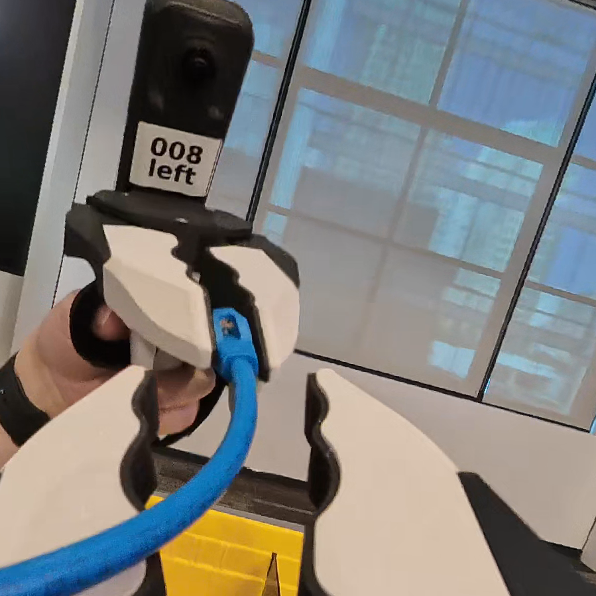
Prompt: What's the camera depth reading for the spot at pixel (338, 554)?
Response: The spot at pixel (338, 554) sits about 7.3 centimeters away.

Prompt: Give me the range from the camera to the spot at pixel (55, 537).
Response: Its depth is about 7.1 centimeters.

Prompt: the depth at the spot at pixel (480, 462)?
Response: That's 310.6 centimeters.

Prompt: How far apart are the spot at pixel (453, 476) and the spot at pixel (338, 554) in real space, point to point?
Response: Close to 2.8 centimeters.

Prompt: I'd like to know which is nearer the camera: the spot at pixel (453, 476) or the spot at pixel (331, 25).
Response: It looks like the spot at pixel (453, 476) is nearer.

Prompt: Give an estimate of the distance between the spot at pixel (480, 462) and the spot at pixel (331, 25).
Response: I'd say 245.1 centimeters.

